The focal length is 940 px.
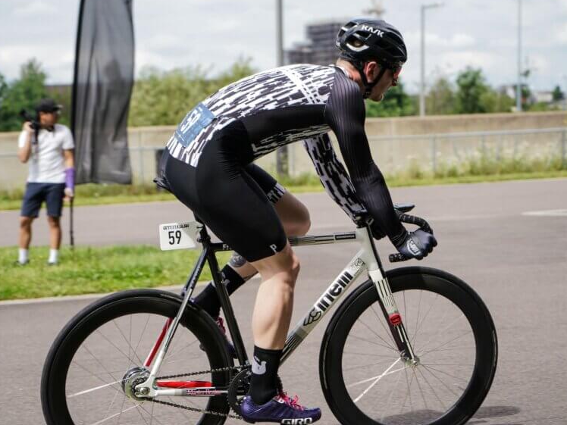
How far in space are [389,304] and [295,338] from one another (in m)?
0.43

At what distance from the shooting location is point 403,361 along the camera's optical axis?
13.8 ft

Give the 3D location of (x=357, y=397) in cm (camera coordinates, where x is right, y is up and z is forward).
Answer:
(33, -81, 414)

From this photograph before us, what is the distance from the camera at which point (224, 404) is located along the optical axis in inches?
155

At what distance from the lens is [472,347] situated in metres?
4.17

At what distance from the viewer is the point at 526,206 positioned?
15.1 m

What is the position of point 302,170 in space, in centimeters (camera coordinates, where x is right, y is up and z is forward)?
(48, 106, 2351)

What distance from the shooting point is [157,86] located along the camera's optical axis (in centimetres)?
5428

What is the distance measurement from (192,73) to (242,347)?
166ft

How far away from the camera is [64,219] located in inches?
628

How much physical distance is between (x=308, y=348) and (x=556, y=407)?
1862 millimetres

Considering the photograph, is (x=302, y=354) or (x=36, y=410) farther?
(x=302, y=354)

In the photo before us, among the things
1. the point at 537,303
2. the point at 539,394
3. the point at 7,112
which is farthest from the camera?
the point at 7,112

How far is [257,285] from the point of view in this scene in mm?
8535

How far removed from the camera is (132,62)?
11336 mm

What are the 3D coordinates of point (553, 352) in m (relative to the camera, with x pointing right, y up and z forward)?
(1.67, -0.87, 5.80)

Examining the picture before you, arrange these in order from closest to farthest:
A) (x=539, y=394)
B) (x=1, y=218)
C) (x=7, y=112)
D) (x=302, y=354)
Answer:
(x=539, y=394) → (x=302, y=354) → (x=1, y=218) → (x=7, y=112)

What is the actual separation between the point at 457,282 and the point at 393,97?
65.0 m

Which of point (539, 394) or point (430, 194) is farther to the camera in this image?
point (430, 194)

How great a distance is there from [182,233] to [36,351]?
290 centimetres

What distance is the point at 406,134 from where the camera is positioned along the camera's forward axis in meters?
26.1

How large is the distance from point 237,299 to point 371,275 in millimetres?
3810

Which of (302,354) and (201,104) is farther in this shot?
(302,354)
